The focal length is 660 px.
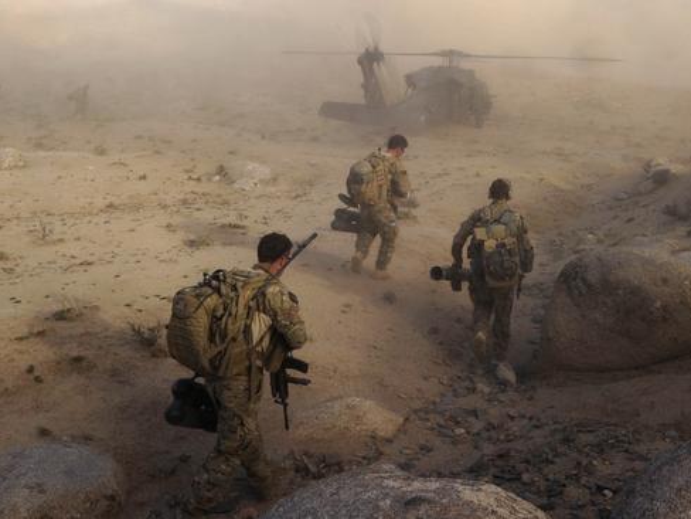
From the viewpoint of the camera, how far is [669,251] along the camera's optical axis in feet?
26.2

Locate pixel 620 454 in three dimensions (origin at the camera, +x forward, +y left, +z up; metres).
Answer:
(4.16, -1.79, -1.26)

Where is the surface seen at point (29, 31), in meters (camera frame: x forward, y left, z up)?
(37.02, 17.12, 12.34)

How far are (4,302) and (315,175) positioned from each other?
8589 millimetres

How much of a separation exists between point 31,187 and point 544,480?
11183mm

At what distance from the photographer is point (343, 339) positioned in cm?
673

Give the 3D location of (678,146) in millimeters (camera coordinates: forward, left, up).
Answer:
(17880, -9349, 3161)

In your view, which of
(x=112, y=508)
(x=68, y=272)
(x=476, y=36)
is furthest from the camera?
(x=476, y=36)

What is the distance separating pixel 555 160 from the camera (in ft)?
51.8

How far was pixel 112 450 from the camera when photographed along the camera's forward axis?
15.3ft

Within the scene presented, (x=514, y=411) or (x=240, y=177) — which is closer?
(x=514, y=411)

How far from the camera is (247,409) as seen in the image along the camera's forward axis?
387 cm

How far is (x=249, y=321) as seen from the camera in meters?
3.73

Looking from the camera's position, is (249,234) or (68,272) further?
(249,234)

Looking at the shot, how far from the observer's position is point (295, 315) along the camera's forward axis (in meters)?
3.80

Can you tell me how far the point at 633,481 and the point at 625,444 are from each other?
1.35 m

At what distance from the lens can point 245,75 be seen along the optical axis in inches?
1253

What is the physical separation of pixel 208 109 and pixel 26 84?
8.43 metres

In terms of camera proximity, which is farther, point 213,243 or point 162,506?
point 213,243

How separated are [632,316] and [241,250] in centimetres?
523

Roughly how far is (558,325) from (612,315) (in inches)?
19.3

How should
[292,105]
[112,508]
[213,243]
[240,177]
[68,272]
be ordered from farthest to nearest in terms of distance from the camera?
[292,105] → [240,177] → [213,243] → [68,272] → [112,508]

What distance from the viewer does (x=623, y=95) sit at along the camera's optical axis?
2468cm
